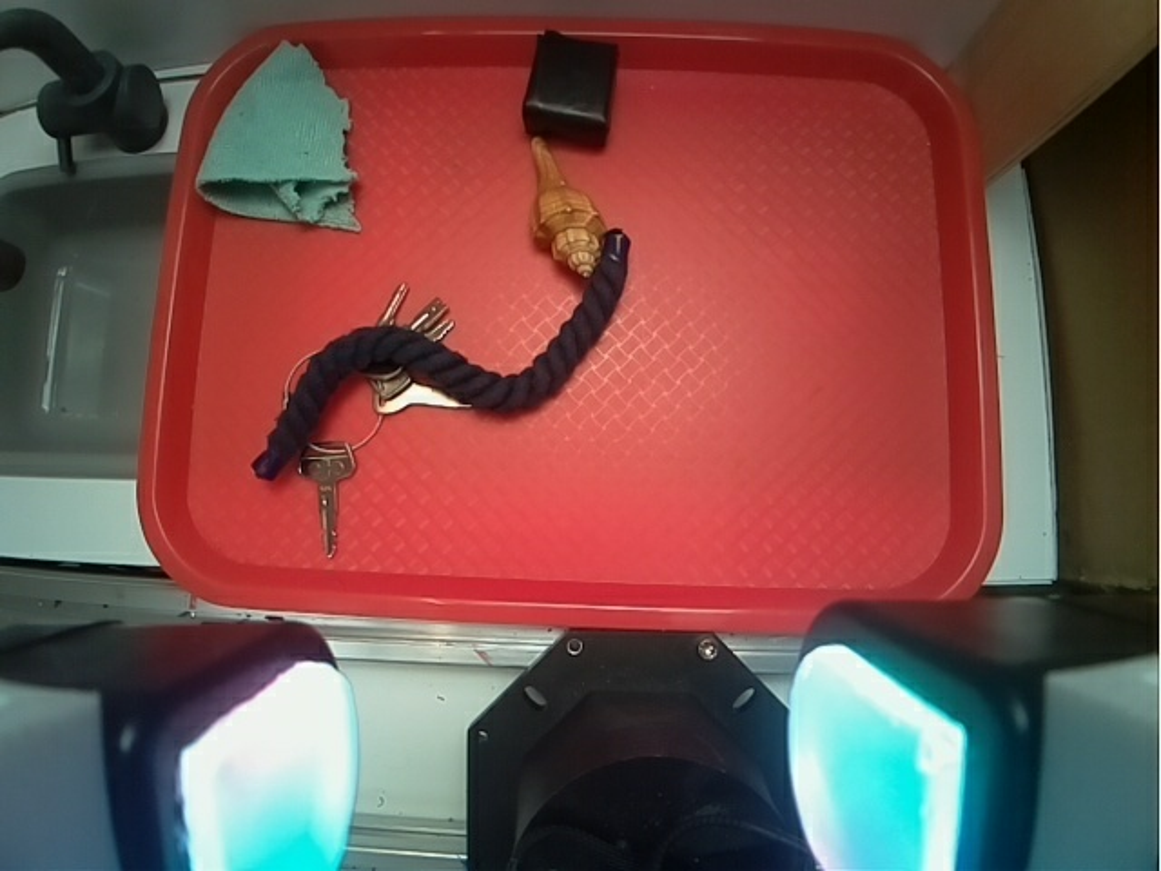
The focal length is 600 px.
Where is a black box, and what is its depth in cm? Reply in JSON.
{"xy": [570, 88], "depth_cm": 29.1}
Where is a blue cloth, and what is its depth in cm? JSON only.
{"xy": [276, 146], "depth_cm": 29.2}
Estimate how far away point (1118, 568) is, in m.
0.259
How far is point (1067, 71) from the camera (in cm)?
22.1
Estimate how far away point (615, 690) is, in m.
0.271
